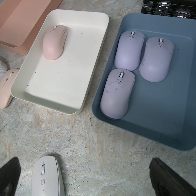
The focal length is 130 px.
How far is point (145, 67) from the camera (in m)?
0.288
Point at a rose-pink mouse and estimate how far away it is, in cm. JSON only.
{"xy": [54, 42], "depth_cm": 35.7}
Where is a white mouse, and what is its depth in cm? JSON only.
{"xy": [47, 182], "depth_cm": 24.2}
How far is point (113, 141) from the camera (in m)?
0.273
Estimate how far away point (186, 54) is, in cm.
31.0
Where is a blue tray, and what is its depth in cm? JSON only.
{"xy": [165, 107], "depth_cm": 27.7}
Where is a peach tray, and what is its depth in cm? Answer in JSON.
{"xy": [23, 17], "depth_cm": 47.3}
